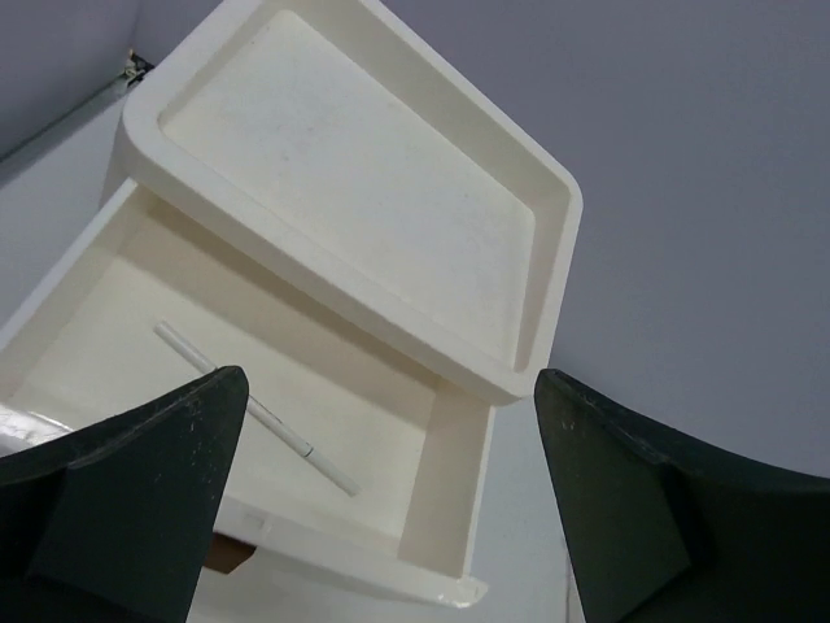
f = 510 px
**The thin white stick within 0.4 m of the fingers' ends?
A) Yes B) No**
A) Yes

